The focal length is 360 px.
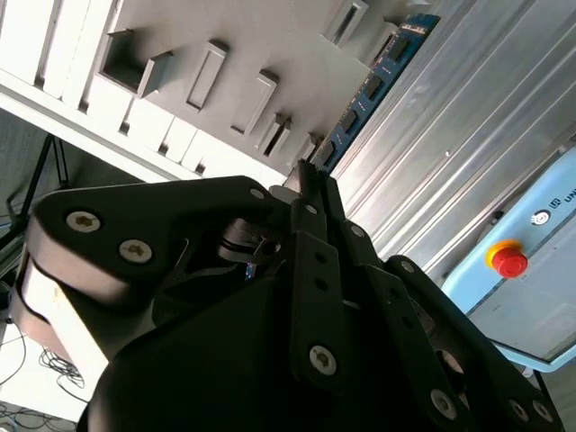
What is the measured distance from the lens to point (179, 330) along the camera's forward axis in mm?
66

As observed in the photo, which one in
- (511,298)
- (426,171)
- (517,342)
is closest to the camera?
(426,171)

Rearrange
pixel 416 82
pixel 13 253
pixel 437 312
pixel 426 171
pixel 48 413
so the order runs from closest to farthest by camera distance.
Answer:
pixel 437 312
pixel 416 82
pixel 426 171
pixel 13 253
pixel 48 413

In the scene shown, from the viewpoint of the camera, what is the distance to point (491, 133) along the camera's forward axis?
334 mm

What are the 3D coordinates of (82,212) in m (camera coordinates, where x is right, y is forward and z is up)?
(-0.045, 0.078, 0.000)

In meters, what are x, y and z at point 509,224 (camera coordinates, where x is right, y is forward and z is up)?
(0.215, 0.341, -0.011)

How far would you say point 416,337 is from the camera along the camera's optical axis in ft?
0.276

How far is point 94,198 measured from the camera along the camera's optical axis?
8.3cm

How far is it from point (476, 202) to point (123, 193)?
37.1cm

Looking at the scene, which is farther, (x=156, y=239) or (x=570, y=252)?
(x=570, y=252)

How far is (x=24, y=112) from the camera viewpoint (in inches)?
12.96

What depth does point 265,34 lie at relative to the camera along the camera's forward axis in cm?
28.8

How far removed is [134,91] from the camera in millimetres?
277

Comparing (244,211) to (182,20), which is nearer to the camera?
(244,211)

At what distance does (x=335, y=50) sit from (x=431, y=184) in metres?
0.165

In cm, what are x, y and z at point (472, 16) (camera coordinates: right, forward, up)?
(14.9, 28.4, 15.8)

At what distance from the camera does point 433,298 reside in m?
0.113

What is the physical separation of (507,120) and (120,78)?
0.339 meters

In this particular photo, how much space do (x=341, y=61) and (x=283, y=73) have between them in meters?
0.050

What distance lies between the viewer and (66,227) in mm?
72

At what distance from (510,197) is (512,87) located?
0.375ft

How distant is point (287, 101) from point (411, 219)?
18.4cm

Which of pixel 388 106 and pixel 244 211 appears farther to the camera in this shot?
pixel 388 106
